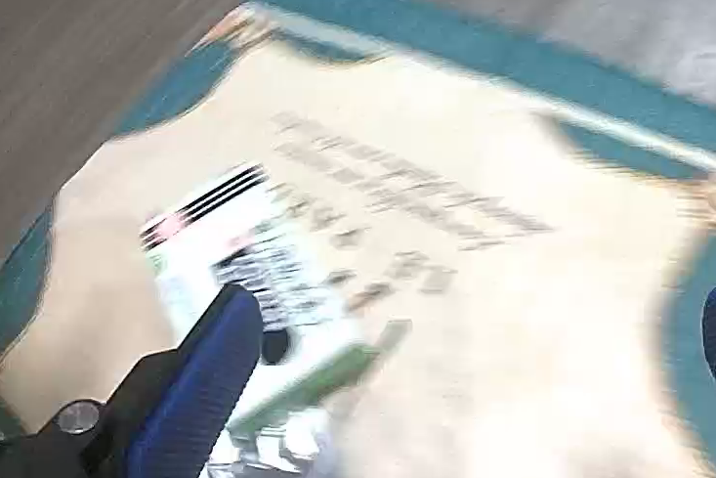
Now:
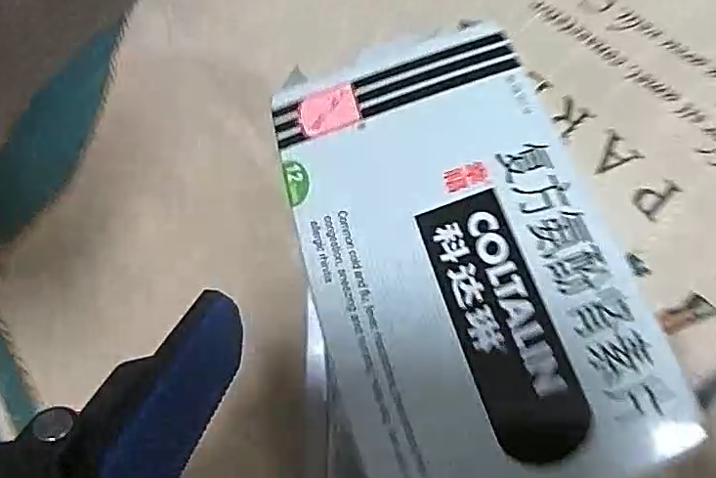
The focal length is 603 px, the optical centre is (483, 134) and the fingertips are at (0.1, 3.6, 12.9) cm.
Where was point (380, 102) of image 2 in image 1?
[194, 216]
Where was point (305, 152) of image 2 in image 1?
[158, 250]
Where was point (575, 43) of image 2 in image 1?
[301, 161]
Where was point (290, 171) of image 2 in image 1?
[152, 261]
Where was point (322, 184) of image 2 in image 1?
[168, 261]
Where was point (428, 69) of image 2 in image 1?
[217, 194]
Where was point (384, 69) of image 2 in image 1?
[195, 199]
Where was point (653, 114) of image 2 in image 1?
[343, 191]
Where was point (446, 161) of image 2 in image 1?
[230, 238]
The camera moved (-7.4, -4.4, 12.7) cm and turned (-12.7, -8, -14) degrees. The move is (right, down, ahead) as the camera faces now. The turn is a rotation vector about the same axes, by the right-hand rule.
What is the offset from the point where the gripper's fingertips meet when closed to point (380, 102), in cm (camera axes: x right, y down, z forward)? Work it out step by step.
Same point in image 1: (194, 216)
Lens distortion: too large to triangulate
Depth by eye ≈ 15.7 cm
Right of the camera = (x - centre x) * depth / focal length = (380 - 483) * 15.7 / 603 = -2.7 cm
Down from the camera = (y - centre y) * depth / focal length = (102 - 134) * 15.7 / 603 = -0.8 cm
Offset = (right, down, depth) - fingertips = (-2.7, -0.8, 15.7) - (0.1, 3.6, 12.9) = (-2.8, -4.4, 2.8) cm
Between the fingers? no
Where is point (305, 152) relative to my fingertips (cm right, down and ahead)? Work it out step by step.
Same point in image 1: (158, 250)
Lens distortion: noticeable, but triangulation still works here
Without the rotation = (158, 250) rotated by (12.7, 8, 14) degrees = (259, 47)
Parallax in y = 47 - 152 = -105 px
Pixels from centre = 47 - 134 = -87 px
Depth = (focal length * move down - pixels from centre * move ahead) / parallax = (603 * (-4.4) - (-87) * 12.7) / (-105) = (-2653.2 - (-1104.9)) / (-105) = -1548.3 / (-105) = 14.7 cm
Right of the camera = (x - centre x) * depth / focal length = (305 - 483) * 14.7 / 603 = -4.3 cm
Down from the camera = (y - centre y) * depth / focal length = (152 - 134) * 14.7 / 603 = 0.4 cm
Offset = (right, down, depth) - fingertips = (-4.3, 0.4, 14.7) - (0.1, 3.6, 12.9) = (-4.4, -3.2, 1.8) cm
Between the fingers? no
